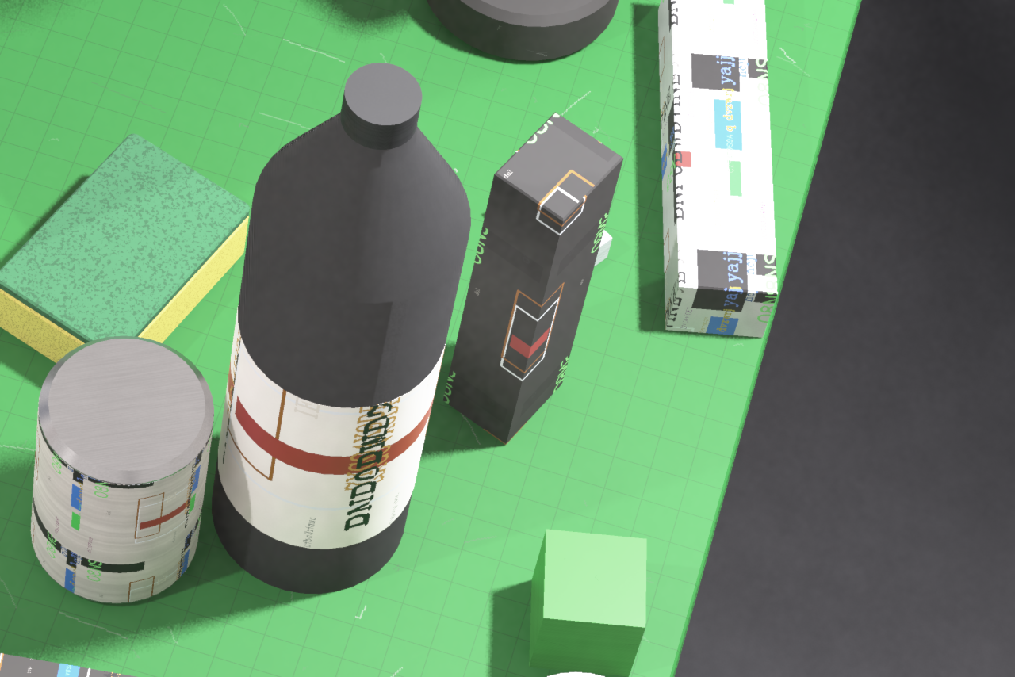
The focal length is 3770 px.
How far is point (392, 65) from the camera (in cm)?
145.3
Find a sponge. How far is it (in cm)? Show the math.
Pixel: (123, 254)
Opposite edges: (40, 351), (201, 174)
Apparent size = √((201 − 40)² + (351 − 174)²) = 239 px
True size ≈ 11.2 cm
Distance from the camera = focal length × true size / apparent size = 3770 × 11.2 / 239 = 176.7 cm
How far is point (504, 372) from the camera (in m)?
1.69
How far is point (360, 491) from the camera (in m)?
1.61
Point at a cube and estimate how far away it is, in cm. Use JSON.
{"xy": [587, 602], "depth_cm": 164.2}
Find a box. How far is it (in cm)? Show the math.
Pixel: (716, 167)
Opposite edges: (662, 170), (771, 167)
Apparent size = √((771 − 662)² + (170 − 167)²) = 109 px
True size ≈ 5.3 cm
Distance from the camera = focal length × true size / apparent size = 3770 × 5.3 / 109 = 183.3 cm
